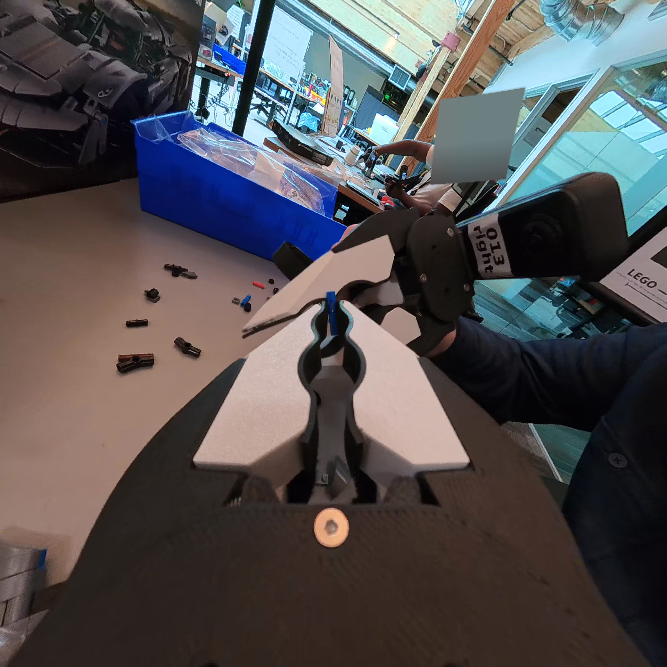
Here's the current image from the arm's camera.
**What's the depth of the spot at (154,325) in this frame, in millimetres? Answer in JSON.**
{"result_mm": 261}

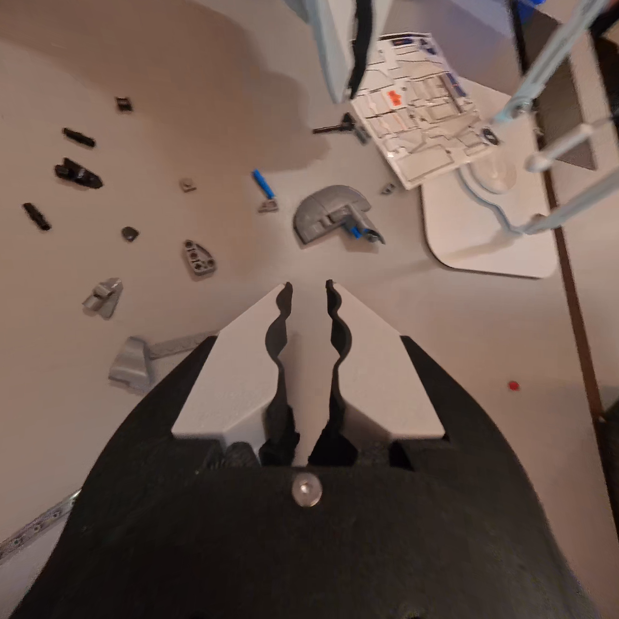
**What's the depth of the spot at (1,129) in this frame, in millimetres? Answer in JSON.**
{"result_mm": 156}

